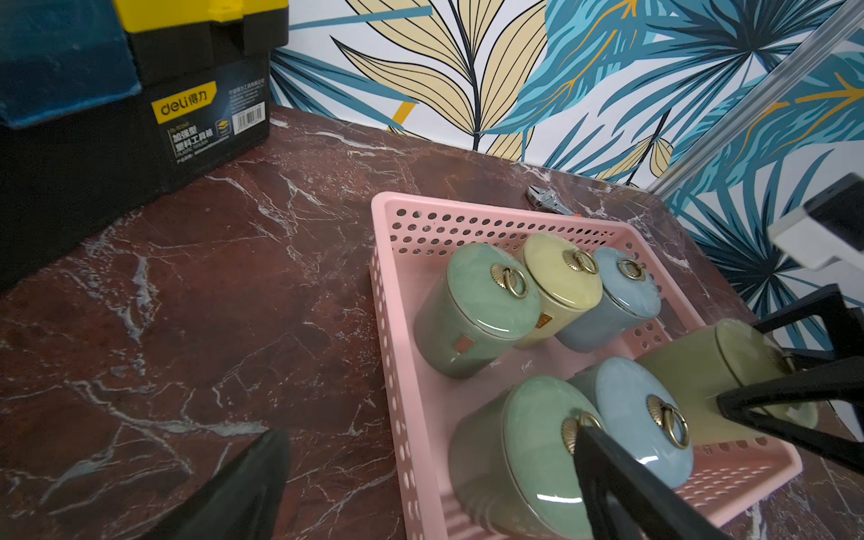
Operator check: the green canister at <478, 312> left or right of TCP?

right

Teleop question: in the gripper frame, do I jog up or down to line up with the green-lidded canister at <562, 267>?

down

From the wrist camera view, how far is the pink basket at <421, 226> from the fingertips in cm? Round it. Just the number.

21

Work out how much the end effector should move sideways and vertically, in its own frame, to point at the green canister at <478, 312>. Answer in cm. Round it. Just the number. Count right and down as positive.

(3, 3)

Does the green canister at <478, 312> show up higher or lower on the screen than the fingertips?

higher

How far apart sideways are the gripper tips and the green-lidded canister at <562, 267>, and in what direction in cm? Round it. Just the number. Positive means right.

11

